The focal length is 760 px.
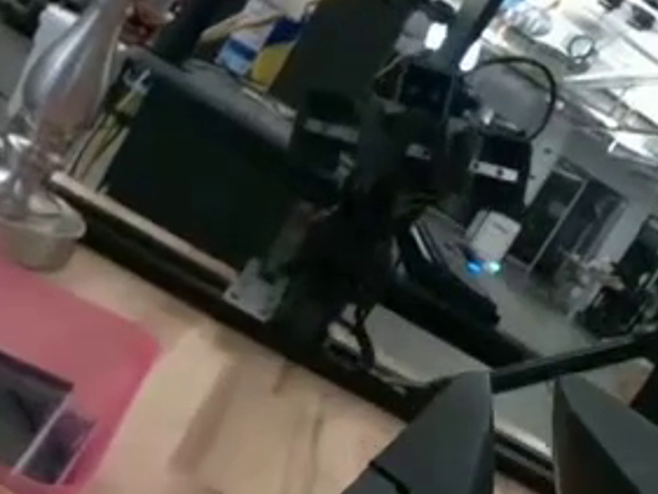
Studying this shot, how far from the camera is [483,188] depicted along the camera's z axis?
60.7cm

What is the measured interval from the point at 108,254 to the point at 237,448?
12.33 inches

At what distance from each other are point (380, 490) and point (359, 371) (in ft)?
2.45

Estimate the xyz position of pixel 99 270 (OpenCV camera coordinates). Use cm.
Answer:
(-21.5, 2.4, 77.4)

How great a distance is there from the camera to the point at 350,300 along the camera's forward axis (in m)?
0.79

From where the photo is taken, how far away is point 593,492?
0.265 feet

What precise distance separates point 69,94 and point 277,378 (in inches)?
12.14

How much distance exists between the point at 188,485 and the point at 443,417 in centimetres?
45.2

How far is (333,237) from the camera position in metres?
0.74

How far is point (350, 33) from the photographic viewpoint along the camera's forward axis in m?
1.55

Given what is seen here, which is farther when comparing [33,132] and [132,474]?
[33,132]

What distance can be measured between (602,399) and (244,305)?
2.426 ft

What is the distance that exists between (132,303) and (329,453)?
9.26 inches

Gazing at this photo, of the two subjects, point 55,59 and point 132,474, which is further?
point 55,59

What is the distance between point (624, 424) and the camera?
82 mm

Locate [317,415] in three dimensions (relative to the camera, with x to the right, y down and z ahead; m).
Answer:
(-0.009, 0.157, 0.712)

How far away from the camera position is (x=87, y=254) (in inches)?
31.48

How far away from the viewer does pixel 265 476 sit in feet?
1.84

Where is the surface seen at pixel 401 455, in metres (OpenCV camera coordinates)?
(0.008, 0.021, 0.077)

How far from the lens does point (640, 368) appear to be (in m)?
0.77
